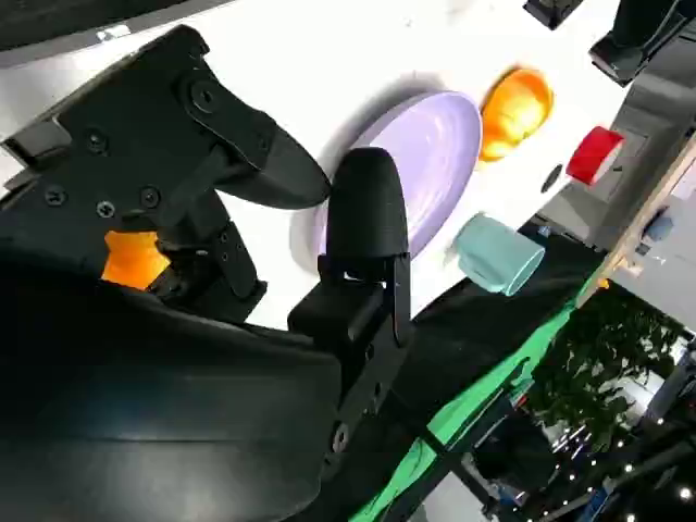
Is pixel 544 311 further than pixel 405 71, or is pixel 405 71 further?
pixel 544 311

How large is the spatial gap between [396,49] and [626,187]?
2.044 meters

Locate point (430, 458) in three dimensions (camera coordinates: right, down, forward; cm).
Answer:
(19.6, 46.3, 101.6)

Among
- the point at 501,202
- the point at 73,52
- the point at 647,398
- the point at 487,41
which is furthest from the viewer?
the point at 647,398

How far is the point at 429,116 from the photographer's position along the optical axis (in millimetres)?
344

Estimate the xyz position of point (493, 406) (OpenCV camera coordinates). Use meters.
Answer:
(0.449, 0.437, 1.317)

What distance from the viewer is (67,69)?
0.531ft

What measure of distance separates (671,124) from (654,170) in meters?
0.193

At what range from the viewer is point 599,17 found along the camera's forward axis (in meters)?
0.474

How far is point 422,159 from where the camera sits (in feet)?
1.258

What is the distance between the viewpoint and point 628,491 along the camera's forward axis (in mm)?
4300

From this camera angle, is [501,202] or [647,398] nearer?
[501,202]

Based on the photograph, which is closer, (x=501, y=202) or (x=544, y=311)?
(x=501, y=202)

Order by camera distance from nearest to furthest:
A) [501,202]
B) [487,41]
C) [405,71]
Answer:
[405,71], [487,41], [501,202]

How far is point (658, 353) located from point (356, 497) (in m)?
3.621

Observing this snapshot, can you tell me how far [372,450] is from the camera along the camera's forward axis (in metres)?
0.919

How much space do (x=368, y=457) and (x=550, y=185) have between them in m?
0.658

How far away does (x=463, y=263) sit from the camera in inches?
22.87

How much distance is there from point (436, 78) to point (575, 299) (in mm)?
975

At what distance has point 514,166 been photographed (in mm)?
564

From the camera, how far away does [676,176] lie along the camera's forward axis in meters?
1.684

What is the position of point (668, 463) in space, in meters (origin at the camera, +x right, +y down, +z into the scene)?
(3.132, 1.946, 4.131)

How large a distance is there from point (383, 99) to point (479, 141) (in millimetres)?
129
